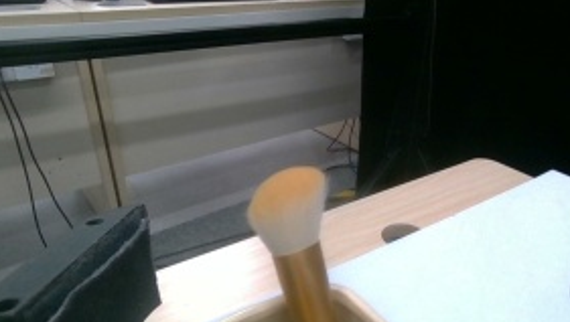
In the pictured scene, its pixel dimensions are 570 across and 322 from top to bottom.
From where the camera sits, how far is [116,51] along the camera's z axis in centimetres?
89.3

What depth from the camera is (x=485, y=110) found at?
4.038 feet

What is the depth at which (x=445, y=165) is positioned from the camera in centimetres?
143.6

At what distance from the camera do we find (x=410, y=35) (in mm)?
1324

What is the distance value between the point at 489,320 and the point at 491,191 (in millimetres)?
255

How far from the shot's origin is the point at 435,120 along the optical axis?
1.438 metres

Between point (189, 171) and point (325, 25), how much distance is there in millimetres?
778

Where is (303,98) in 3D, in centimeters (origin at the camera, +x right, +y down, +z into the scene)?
(7.4, -24.1, 172.9)

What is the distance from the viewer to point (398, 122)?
1.452 metres

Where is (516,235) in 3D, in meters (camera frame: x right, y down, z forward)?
(0.228, 0.074, 0.413)

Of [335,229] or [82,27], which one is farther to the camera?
[82,27]

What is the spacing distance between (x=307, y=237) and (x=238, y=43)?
92.1cm

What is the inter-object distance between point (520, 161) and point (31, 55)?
1.151 meters

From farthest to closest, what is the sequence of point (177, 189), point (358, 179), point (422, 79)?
point (177, 189) > point (358, 179) > point (422, 79)

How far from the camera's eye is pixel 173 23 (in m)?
1.053

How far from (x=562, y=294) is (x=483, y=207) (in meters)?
0.137

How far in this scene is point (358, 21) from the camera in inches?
47.85

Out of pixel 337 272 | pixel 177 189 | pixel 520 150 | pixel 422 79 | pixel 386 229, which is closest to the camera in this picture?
pixel 337 272

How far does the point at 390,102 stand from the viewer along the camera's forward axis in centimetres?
140.4

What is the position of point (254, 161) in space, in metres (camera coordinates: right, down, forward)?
(-0.122, 0.003, 1.854)

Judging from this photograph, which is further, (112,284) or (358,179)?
(358,179)

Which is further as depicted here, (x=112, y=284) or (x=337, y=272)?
(x=337, y=272)

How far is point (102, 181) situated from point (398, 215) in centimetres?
112.5
